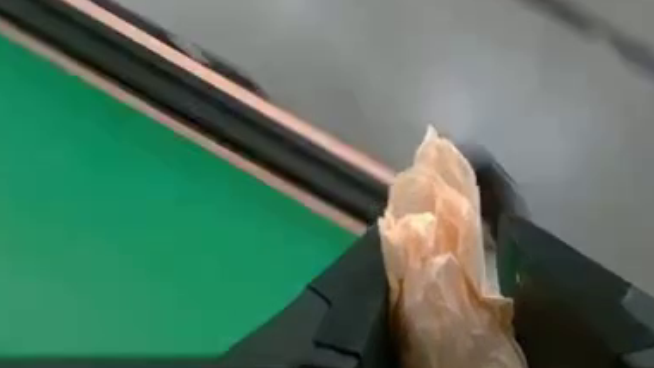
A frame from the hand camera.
Which is at less depth: the point at (384,54) or the point at (458,324)? -> The point at (458,324).
I want to know how far the point at (83,289) is from the camera. Give it in feet. -> About 0.9 feet.
Judging from the image, how far is the point at (491,88) from the point at (458,324)? Give it in feet. -> About 4.2 feet.
does the point at (491,88) exceed 9 feet in distance from the camera -> No.
I'd like the distance from the camera to the point at (584,35). Give it in feet. -> About 4.6 feet.
Distance of the point at (489,100) from the lens? Give it in feet. -> About 4.1 feet.
